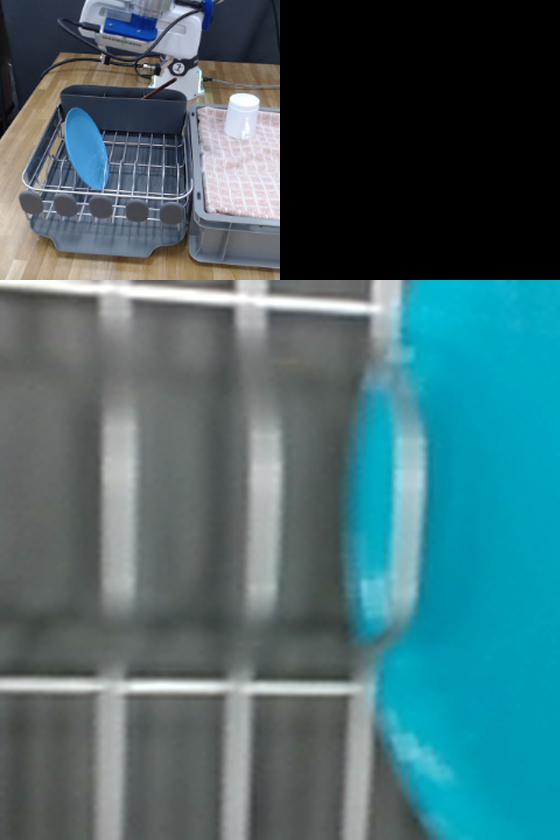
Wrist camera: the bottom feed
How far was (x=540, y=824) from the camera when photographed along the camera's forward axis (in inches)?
11.73

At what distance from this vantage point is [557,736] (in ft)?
0.966

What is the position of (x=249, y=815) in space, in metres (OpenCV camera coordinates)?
(-0.008, 0.066, 0.347)

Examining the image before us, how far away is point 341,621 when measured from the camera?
0.343 m

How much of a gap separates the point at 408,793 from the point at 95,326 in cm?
14.3

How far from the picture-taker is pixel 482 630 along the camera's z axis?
308mm

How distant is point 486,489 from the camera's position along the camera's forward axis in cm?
30.3

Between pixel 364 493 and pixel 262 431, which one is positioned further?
pixel 364 493

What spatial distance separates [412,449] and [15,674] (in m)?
0.117

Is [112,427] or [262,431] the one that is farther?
[112,427]

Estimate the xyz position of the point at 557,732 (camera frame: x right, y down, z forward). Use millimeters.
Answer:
(61, 38, 295)

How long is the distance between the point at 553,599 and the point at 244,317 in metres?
0.098

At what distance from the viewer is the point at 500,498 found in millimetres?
300

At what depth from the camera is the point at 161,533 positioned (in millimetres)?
331

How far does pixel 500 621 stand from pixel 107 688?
97mm

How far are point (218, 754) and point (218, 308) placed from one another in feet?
0.363

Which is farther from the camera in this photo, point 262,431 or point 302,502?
point 302,502

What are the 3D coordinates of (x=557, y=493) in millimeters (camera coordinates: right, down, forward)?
(60, -14, 289)

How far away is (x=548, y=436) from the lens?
289 millimetres

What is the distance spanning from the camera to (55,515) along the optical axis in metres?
0.326

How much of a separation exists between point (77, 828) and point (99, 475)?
0.090m
